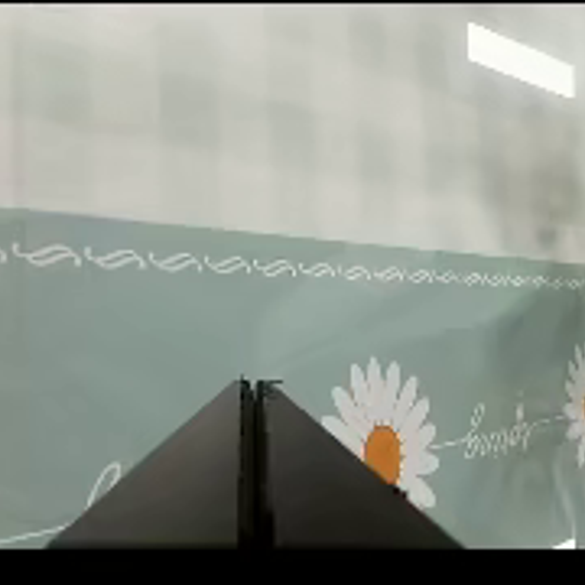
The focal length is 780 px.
Question: How far is point x=433, y=225 from where the picture was taken? [mm]
Answer: Its depth is about 548 millimeters.

Question: closest to cam between point x=482, y=450 and point x=290, y=219?
Answer: Point x=290, y=219 is closer.

Question: What distance separates point x=60, y=466 from the camera? [mm]
Answer: 322 millimeters.

